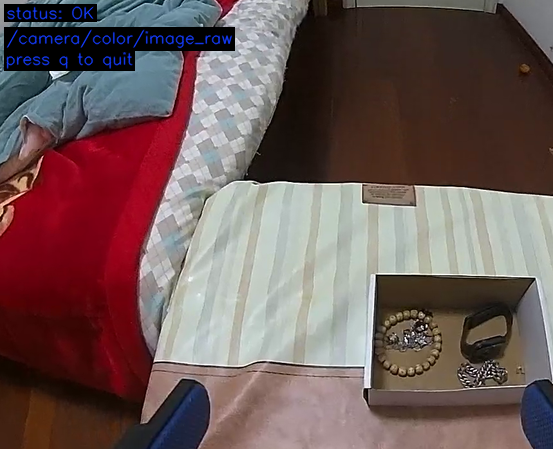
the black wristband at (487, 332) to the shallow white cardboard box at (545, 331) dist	8.6 cm
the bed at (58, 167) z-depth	67.4 cm
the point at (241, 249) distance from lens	52.9 cm
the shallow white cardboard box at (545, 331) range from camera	30.4 cm
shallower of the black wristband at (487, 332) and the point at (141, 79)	the black wristband at (487, 332)
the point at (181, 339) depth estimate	46.2 cm
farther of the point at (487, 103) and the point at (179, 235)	the point at (487, 103)
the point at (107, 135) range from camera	70.6 cm
